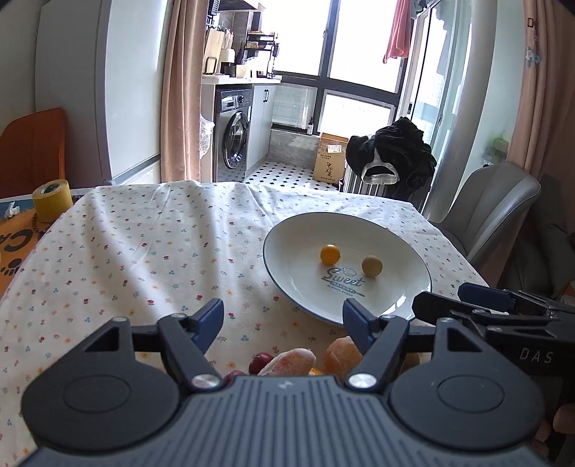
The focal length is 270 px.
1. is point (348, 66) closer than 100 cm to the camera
No
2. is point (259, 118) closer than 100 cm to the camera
No
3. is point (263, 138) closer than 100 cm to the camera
No
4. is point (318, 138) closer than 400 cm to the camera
Yes
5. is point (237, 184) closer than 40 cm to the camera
No
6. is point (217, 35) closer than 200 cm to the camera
Yes
